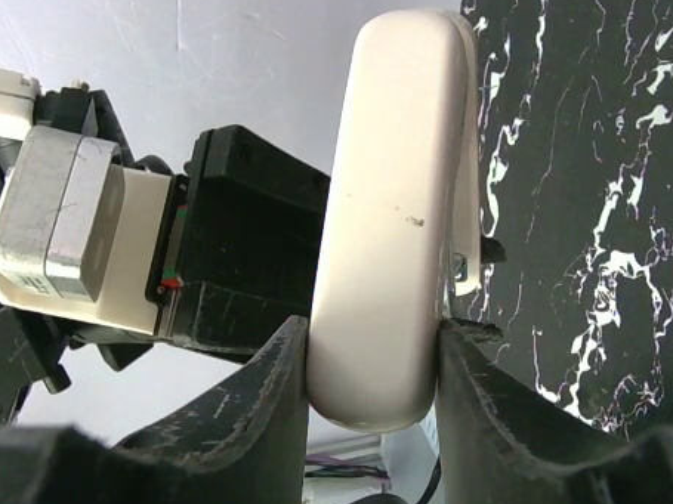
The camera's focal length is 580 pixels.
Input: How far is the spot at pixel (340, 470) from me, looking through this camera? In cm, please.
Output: 73.6 centimetres
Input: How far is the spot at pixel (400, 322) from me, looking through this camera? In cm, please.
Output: 12.5 centimetres
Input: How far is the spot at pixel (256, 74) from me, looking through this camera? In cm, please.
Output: 49.4 centimetres
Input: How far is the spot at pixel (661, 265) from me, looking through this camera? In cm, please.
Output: 27.2 centimetres
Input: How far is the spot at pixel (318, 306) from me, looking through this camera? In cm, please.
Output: 12.9 centimetres
